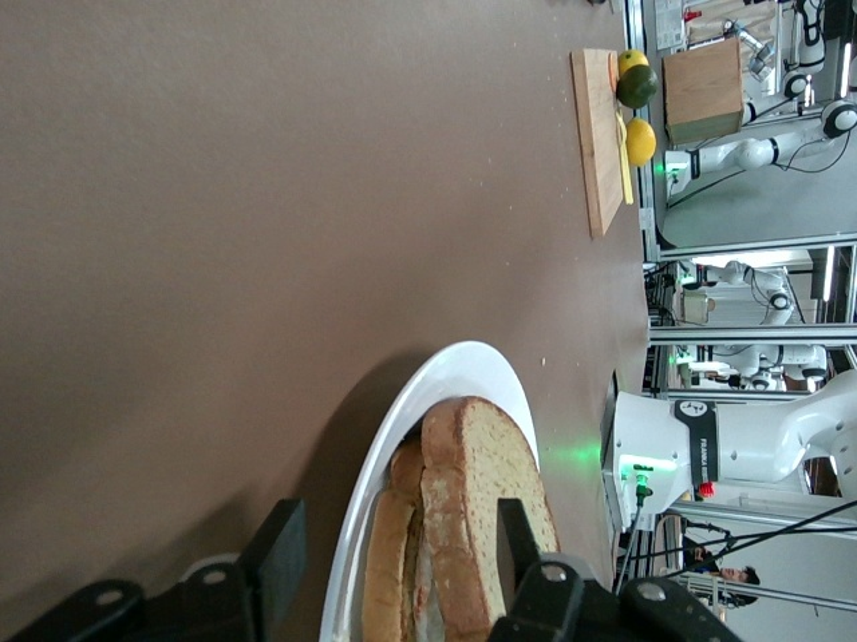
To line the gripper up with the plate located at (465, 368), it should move 3 centimeters right and 3 centimeters up.
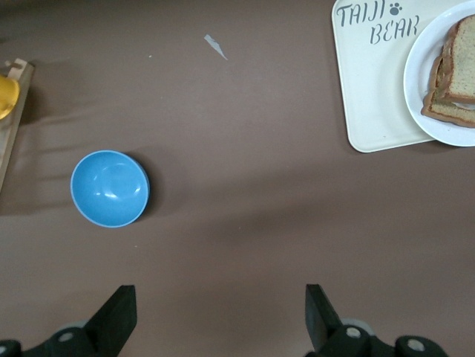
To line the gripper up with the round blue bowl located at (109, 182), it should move 23 centimeters left and 3 centimeters up.
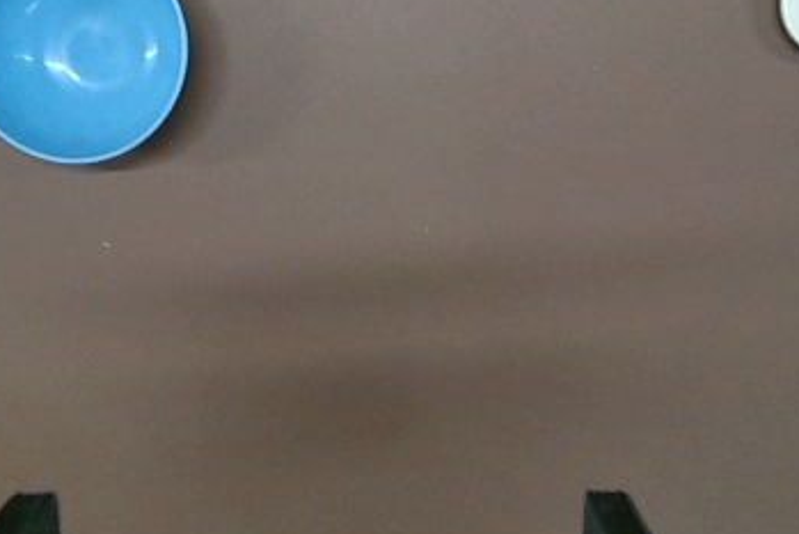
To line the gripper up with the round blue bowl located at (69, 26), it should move 18 centimeters left and 12 centimeters up.
